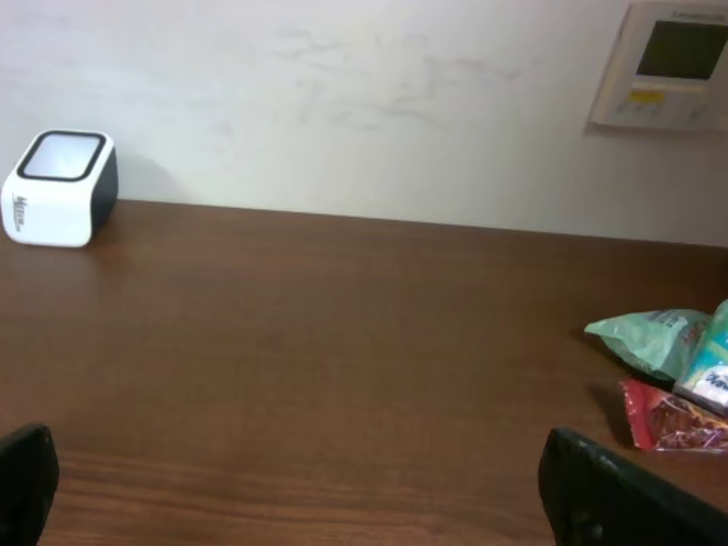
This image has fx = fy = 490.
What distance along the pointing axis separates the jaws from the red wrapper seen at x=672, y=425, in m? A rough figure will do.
0.18 metres
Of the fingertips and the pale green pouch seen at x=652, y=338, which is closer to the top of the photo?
the pale green pouch seen at x=652, y=338
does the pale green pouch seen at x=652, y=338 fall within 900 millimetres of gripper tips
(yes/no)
yes
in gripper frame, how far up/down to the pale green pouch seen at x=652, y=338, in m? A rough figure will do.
down 0.14 metres
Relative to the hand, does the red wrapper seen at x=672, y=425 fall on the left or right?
right
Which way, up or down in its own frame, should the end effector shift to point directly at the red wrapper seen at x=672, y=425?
down
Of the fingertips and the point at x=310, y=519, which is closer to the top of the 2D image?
the fingertips
